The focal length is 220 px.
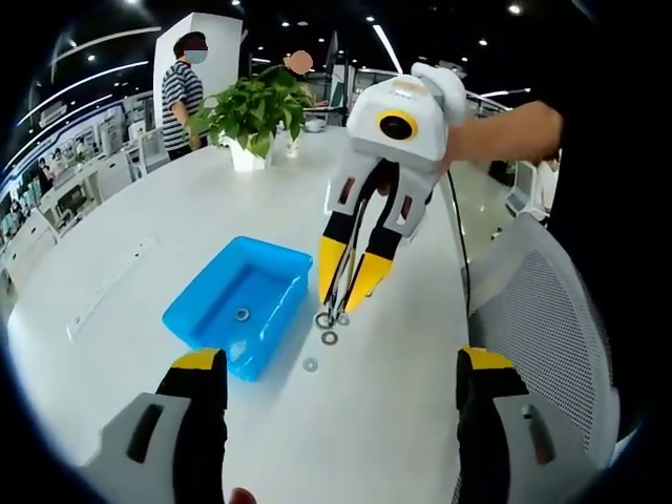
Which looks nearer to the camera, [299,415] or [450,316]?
[299,415]

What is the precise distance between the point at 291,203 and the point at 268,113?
0.292 m

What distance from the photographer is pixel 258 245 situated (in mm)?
287

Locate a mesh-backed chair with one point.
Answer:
(546, 316)

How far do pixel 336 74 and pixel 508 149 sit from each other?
1.886 metres

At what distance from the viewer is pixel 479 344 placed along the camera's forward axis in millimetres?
258

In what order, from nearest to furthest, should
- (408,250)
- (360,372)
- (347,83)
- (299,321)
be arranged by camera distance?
(360,372)
(299,321)
(408,250)
(347,83)

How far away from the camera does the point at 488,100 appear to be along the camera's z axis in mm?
3581

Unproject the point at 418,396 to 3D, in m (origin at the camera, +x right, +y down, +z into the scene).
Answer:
(0.085, 0.155, 0.191)

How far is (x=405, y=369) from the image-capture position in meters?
0.218

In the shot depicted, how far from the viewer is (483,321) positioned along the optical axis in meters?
0.275

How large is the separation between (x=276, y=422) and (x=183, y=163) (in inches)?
41.83

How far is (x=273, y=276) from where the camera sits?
306mm

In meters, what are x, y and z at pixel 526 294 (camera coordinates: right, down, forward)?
(0.248, 0.055, 0.211)

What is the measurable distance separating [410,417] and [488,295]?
0.743ft

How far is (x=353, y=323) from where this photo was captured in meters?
0.263

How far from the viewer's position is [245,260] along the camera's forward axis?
307 millimetres

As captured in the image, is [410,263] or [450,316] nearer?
[450,316]
